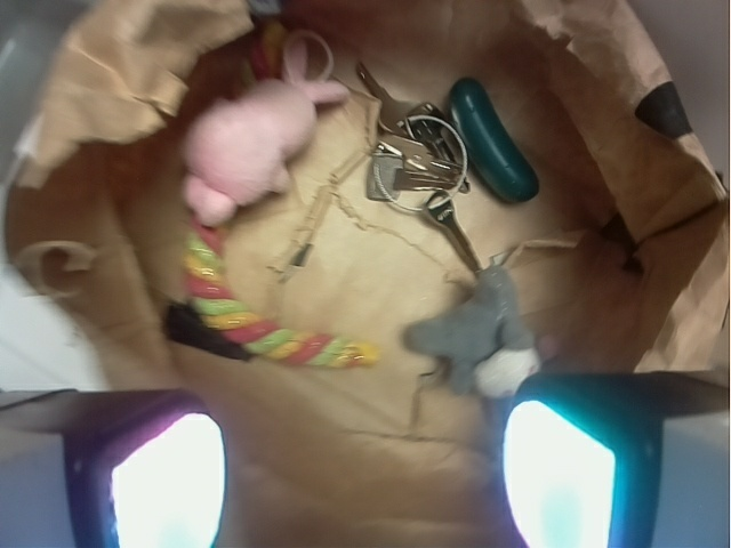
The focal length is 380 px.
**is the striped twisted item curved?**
Yes, it bends along its length.

**Find the distance between the keys seen at (x=414, y=160) and the camera. In centimeters, please. Leave out the unit.**
20.8

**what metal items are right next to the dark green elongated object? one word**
Keys

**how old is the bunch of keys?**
Can't tell from a photo.

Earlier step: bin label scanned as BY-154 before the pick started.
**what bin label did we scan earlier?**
The scanned bin label was BY-154.

